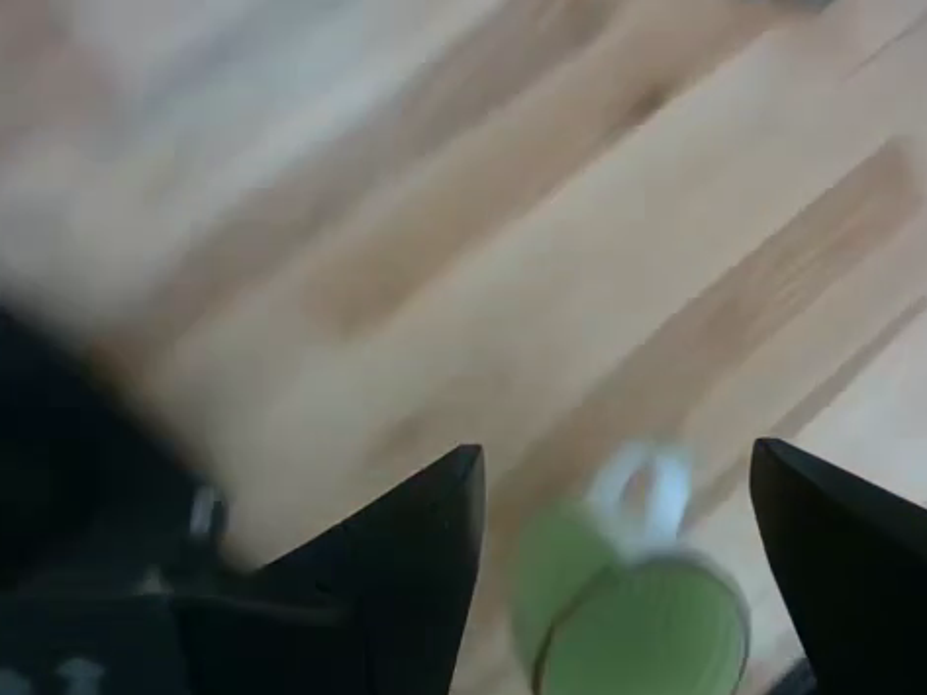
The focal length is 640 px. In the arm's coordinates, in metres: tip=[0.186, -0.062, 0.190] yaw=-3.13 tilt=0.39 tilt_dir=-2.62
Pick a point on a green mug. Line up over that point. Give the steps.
Green mug: at (637, 611)
Spot straight below the gripper: (433, 334)
Error right in the picture ≈ 0.059 m
Error up in the picture ≈ -0.098 m
Picture right, in the arm's axes = (cos(yaw), sin(yaw)) = (cos(-3.13), sin(-3.13)) = (-1.000, -0.012)
Picture up, in the arm's axes = (-sin(yaw), cos(yaw)) = (0.012, -1.000)
Move = error right × picture right + error up × picture up = 0.059 × (-1.000, -0.012) + (-0.098) × (0.012, -1.000) = (-0.060, 0.097) m
New position = tip + move = (0.186, -0.062) + (-0.060, 0.097) = (0.126, 0.035) m
Distance to move = √((-0.060)² + 0.097²) = 0.114 m
Already lined up (within 0.02 m)? 0.114 ≥ 0.02, so no
